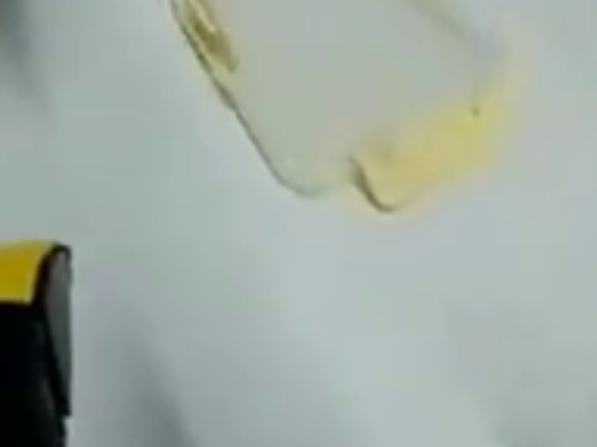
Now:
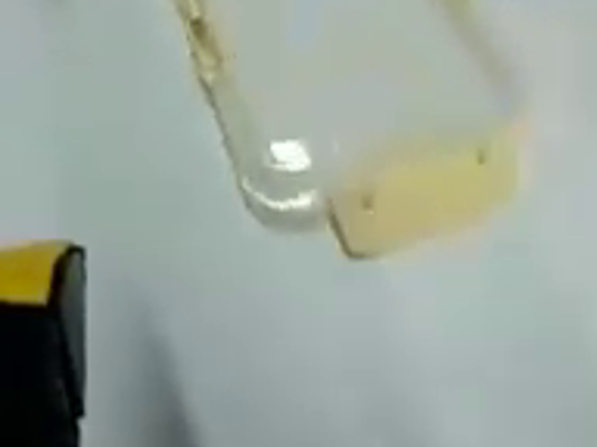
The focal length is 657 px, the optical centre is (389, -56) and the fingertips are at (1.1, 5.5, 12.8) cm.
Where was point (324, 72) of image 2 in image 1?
[326, 66]
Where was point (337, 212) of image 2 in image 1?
[365, 173]
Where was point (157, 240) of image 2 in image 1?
[200, 223]
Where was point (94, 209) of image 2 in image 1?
[136, 207]
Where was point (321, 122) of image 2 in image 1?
[330, 106]
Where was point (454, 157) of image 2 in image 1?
[452, 116]
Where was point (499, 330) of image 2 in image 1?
[516, 252]
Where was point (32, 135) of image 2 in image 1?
[64, 155]
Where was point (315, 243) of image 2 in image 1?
[344, 202]
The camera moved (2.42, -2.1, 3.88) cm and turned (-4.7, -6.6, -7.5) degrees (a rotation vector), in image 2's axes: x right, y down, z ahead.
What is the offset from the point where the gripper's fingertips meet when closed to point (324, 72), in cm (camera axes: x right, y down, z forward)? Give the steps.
Same point in image 1: (326, 66)
Lens distortion: small
Without the rotation = (326, 66) rotated by (4.7, 6.6, 7.5) degrees = (390, 6)
Disparity in x = 390 - 324 = 66 px
Pixels from centre = 390 - 389 = 1 px
Depth = (focal length * move right - pixels from centre * move ahead) / disparity = (657 * 2.42 - 1 * 3.88) / 66 = (1589.94 - 3.88) / 66 = 1586.06 / 66 = 24.0 cm
Right of the camera = (x - centre x) * depth / focal length = (324 - 389) * 24.0 / 657 = -2.4 cm
Down from the camera = (y - centre y) * depth / focal length = (72 - (-56)) * 24.0 / 657 = 4.7 cm
Offset = (right, down, depth) - fingertips = (-2.4, 4.7, 24.0) - (1.1, 5.5, 12.8) = (-3.5, -0.8, 11.2) cm
If I closed now, would that point be between the fingertips? no
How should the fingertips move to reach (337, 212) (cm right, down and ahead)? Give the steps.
Same point in image 1: (365, 173)
Lens distortion: noticeable, but triangulation still works here
Without the rotation = (365, 173) rotated by (4.7, 6.6, 7.5) degrees = (415, 114)
Disparity in y = 114 - 212 = -98 px
Pixels from centre = 114 - (-56) = 170 px
Depth = (focal length * move down - pixels from centre * move ahead) / disparity = (657 * (-2.1) - 170 * 3.88) / (-98) = (-1379.7 - 659.6) / (-98) = -2039.3 / (-98) = 20.8 cm
Right of the camera ≈ -1.7 cm
Down from the camera ≈ 9.1 cm
Offset = (right, down, depth) - fingertips = (-1.7, 9.1, 20.8) - (1.1, 5.5, 12.8) = (-2.8, 3.6, 8.0) cm
If I closed now, would that point be between the fingertips? no
